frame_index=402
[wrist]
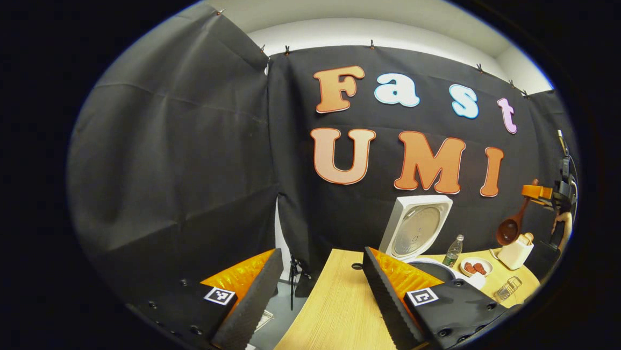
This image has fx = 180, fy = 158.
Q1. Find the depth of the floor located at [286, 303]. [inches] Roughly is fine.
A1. It's 40 inches away.

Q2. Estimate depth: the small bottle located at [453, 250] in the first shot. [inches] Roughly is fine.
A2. 17 inches or so.

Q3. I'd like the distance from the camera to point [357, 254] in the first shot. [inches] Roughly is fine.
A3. Its depth is about 30 inches.

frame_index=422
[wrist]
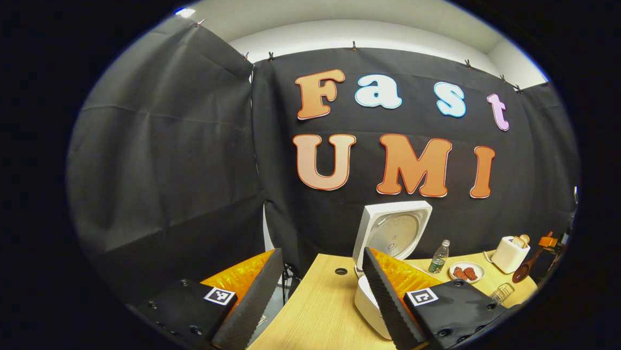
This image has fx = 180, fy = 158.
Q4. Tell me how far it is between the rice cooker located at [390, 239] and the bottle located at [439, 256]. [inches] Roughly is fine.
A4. Best guess: 12 inches.

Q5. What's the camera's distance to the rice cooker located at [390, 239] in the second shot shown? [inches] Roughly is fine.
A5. Somewhere near 17 inches.

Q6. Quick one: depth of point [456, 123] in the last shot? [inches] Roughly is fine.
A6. I'd say 23 inches.

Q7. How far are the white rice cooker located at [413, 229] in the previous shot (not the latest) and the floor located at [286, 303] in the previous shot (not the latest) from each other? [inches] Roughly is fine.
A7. Estimated: 50 inches.

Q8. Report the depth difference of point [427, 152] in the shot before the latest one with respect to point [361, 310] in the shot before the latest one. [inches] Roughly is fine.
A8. Approximately 12 inches.

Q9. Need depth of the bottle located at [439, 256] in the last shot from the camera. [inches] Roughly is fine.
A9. Around 18 inches.

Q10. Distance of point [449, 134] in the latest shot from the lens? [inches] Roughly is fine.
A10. Point [449, 134] in the latest shot sits about 24 inches away.

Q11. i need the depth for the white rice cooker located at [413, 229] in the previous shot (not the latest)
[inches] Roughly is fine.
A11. The camera is 16 inches from the white rice cooker located at [413, 229] in the previous shot (not the latest).

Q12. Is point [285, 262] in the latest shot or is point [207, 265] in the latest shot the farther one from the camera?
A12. Point [285, 262] in the latest shot is further.

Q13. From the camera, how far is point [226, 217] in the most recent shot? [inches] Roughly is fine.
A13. That's 27 inches.

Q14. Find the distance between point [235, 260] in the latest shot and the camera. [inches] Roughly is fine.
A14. About 26 inches from the camera.

